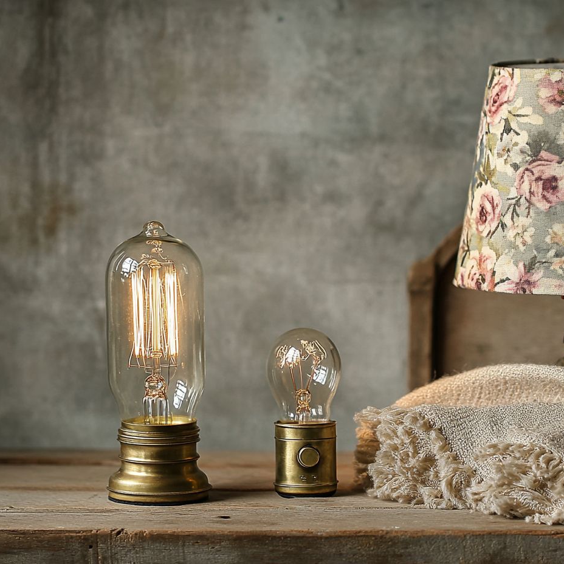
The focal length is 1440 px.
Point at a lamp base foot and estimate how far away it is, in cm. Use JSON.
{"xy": [158, 464], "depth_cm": 104.6}
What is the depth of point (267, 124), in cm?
140.9
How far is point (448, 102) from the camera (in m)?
1.40
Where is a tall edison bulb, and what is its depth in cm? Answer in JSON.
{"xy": [155, 327], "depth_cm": 108.1}
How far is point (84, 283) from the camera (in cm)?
143.0
